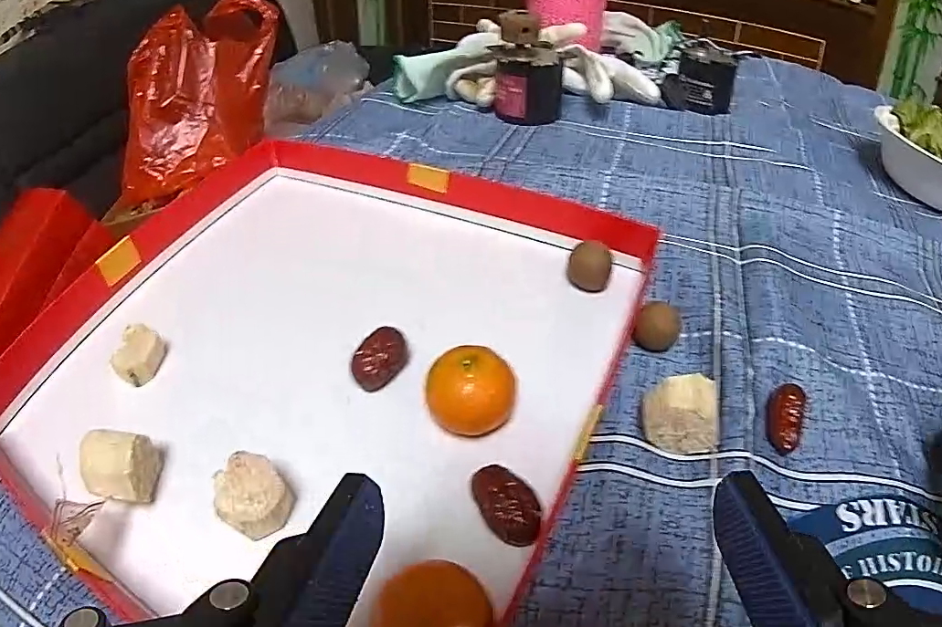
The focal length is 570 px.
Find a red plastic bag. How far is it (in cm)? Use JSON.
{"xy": [196, 84], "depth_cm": 68.3}
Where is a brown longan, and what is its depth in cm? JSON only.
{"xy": [589, 264], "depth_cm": 26.6}
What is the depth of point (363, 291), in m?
0.260
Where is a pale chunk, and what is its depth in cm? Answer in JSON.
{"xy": [678, 412], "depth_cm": 19.9}
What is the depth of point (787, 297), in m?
0.280
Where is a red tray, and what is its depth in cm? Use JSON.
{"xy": [475, 207], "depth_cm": 30.4}
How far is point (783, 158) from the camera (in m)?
0.415
